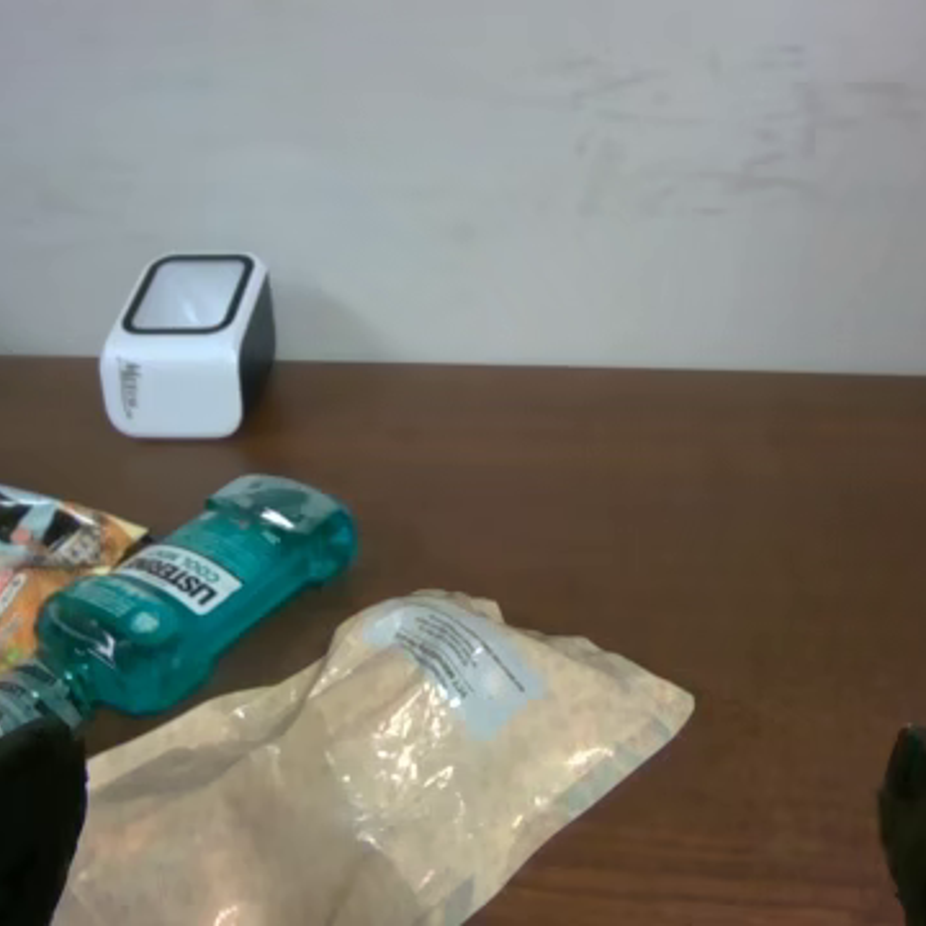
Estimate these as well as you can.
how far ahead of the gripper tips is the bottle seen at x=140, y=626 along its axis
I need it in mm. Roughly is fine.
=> 194 mm.
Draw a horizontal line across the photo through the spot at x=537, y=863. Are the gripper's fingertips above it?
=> Yes.
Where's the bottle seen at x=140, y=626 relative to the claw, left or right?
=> Left.
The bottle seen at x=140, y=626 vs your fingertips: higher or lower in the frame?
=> Higher.
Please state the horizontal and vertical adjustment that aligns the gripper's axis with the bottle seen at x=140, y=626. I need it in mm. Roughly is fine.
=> 133 mm left / 122 mm down.
